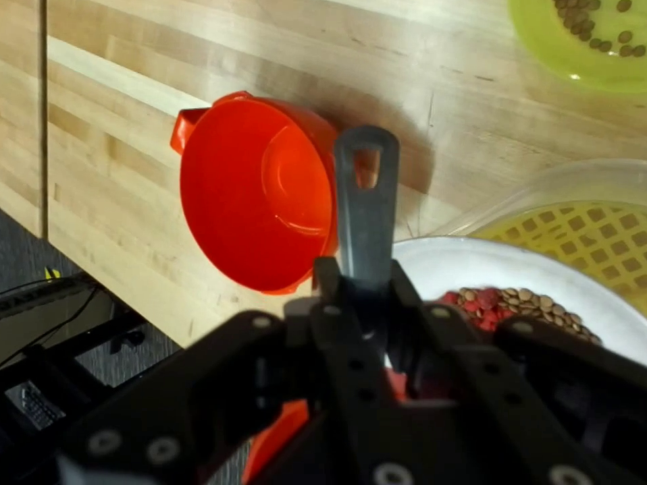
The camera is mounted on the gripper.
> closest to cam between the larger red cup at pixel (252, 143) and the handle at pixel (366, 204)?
The handle.
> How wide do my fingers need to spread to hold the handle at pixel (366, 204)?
Approx. 0.6 in.
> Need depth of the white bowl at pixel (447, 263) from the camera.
Approx. 9.0 in.
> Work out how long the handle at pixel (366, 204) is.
Approx. 1.9 in.
